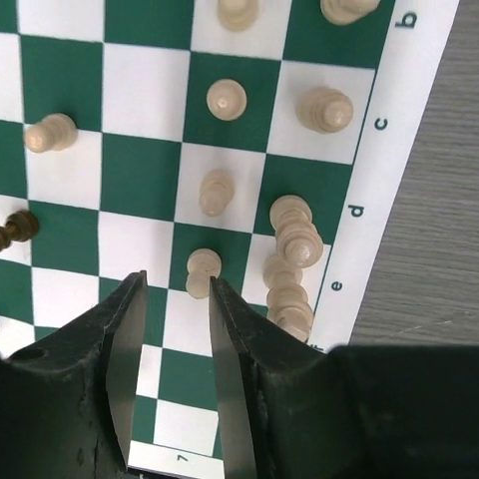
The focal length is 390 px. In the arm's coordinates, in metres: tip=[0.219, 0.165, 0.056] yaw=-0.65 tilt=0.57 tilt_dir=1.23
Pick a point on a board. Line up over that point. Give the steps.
Board: at (133, 100)
Where the gripper would land: (192, 250)
Gap right in the image ~ -0.027 m
Gap up in the image ~ 0.067 m
Image right, in the arm's axes = (cos(yaw), sin(yaw)) = (cos(-0.65), sin(-0.65)) = (0.796, -0.605)
Image up, in the arm's axes = (-sin(yaw), cos(yaw)) = (0.605, 0.796)
Move = gap right * image right + gap up * image up = -0.027 * (0.796, -0.605) + 0.067 * (0.605, 0.796) = (0.019, 0.070) m
Goal = tip + move = (0.219, 0.165) + (0.019, 0.070) = (0.238, 0.235) m
Distance to move = sqrt(0.019**2 + 0.070**2) = 0.073 m
Lined up before the move (within 0.02 m)? 0.073 >= 0.02, so no
